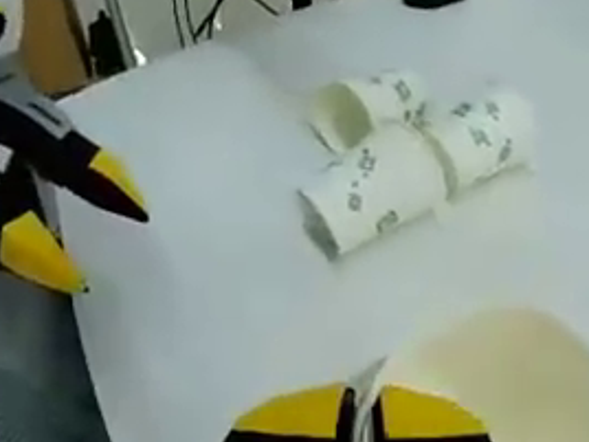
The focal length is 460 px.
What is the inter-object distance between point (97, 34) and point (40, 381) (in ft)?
6.54

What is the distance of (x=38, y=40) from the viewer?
5.032ft

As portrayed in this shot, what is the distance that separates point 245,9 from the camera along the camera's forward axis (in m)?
2.35

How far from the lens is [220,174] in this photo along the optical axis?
1.303 feet

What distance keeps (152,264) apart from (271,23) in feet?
1.31

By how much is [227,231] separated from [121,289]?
0.09m

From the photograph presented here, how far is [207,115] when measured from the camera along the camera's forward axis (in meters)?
0.46

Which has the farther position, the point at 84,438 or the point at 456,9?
the point at 456,9

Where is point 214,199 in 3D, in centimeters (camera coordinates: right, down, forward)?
(-6.6, -1.7, 37.8)

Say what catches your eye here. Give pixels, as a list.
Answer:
- held cup (497,401)

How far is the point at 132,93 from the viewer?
0.51m

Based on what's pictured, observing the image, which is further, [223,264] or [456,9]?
[456,9]

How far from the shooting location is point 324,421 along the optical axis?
0.10 m

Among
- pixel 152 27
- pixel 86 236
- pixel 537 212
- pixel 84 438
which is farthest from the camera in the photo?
pixel 152 27

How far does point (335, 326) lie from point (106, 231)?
206mm

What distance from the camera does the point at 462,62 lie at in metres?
0.48

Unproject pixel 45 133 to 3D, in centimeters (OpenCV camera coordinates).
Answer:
(-15.7, -4.8, 25.4)

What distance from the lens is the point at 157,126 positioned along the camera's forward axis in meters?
0.46
